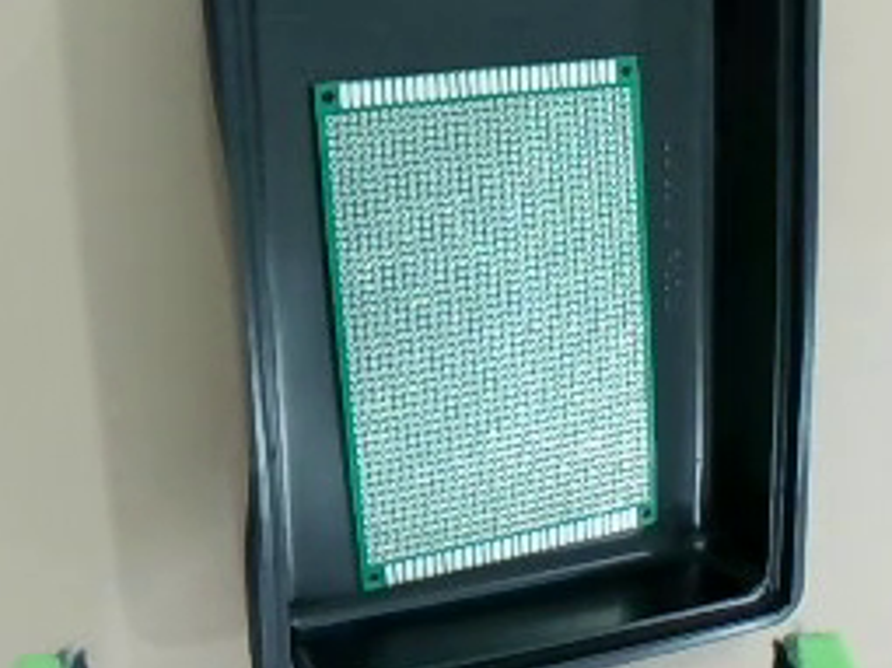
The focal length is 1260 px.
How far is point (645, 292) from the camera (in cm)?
30.7
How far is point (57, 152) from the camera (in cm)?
25.6
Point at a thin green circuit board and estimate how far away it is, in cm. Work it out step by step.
Pixel: (484, 190)
Edges: (475, 73), (515, 557)
Size in pixels = √((515 − 475)² + (557 − 73)²) = 486 px
True size ≈ 11.8 cm
Depth = focal length × true size ÷ size in pixels = 1260 × 11.8 ÷ 486 = 30.6 cm
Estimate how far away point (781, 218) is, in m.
0.289
